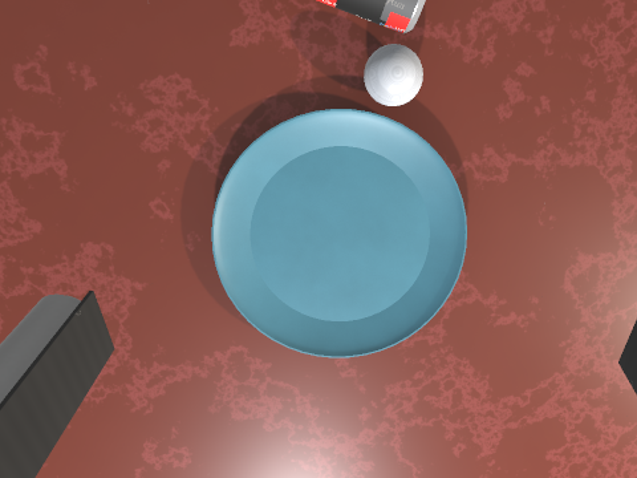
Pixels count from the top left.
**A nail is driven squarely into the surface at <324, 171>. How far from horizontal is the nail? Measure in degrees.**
90°

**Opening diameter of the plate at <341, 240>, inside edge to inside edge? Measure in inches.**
7.8 inches

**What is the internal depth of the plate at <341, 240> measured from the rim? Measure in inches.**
0.5 inches

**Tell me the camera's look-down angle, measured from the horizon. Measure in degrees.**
77°

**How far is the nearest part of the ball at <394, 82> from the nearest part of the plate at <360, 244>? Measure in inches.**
0.3 inches

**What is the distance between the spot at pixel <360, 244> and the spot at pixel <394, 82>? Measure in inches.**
5.2 inches

